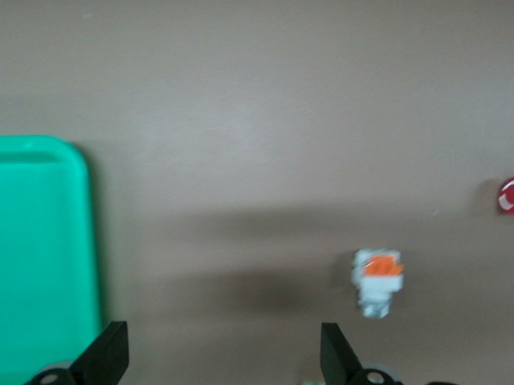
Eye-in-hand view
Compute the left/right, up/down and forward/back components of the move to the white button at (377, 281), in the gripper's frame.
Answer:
Right by 0.135 m; down by 0.022 m; forward by 0.144 m
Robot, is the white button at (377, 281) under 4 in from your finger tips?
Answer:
Nope
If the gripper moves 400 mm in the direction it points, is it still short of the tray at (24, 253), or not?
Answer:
Nope
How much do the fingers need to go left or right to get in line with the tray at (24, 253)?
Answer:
Left by 0.217 m
